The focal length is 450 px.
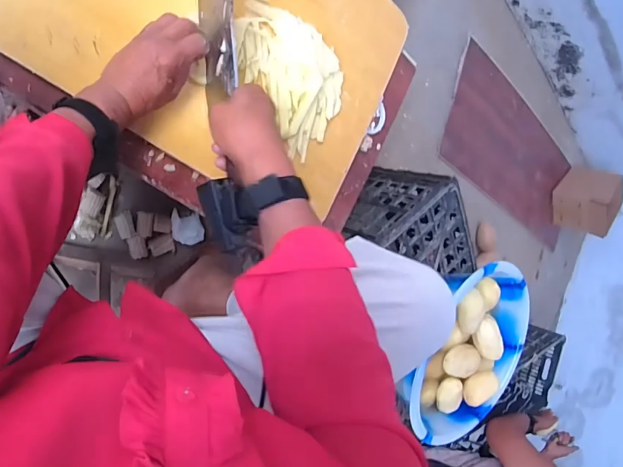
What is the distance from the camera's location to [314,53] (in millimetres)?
553

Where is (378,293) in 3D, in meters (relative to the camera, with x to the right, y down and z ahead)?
(0.072, 0.064, 0.474)

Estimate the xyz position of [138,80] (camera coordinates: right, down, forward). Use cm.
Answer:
(-16.9, -15.2, 39.9)

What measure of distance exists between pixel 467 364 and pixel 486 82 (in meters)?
0.843

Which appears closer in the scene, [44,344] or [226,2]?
[44,344]

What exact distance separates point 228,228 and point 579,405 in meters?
2.104

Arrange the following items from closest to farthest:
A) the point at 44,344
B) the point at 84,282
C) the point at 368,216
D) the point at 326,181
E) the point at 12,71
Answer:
1. the point at 44,344
2. the point at 12,71
3. the point at 326,181
4. the point at 84,282
5. the point at 368,216

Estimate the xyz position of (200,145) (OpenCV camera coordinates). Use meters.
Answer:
(-0.131, -0.104, 0.512)

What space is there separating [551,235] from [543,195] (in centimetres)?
17.6

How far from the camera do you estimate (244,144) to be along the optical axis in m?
0.390

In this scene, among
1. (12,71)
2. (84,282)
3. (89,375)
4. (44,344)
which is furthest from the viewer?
(84,282)

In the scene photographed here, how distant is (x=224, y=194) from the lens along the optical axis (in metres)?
0.399

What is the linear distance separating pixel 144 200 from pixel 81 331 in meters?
0.439

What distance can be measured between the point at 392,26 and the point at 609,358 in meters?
2.011

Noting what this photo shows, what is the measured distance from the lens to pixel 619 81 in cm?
133.1

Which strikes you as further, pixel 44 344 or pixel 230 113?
pixel 230 113

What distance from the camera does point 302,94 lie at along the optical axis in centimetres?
55.4

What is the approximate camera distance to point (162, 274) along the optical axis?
787 mm

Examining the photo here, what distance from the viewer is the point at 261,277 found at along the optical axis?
36.7 cm

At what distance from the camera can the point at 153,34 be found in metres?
0.408

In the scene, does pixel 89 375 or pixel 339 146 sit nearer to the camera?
pixel 89 375

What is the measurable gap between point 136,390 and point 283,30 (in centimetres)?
46.5

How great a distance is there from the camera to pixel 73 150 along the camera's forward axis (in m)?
0.316
